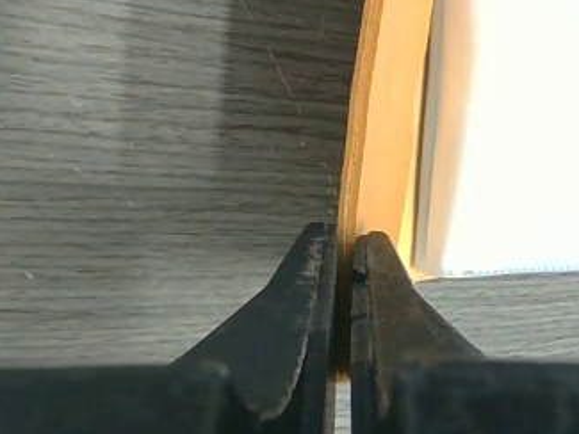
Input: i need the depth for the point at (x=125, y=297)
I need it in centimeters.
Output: 18.4
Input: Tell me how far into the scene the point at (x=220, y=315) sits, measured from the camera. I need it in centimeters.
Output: 19.4
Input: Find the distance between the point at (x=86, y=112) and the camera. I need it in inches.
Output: 6.8
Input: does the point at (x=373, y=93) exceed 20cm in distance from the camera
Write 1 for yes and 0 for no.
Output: 0
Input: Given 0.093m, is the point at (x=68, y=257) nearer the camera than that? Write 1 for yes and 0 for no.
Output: 0
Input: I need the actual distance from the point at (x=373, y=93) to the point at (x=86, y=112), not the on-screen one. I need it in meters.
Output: 0.071
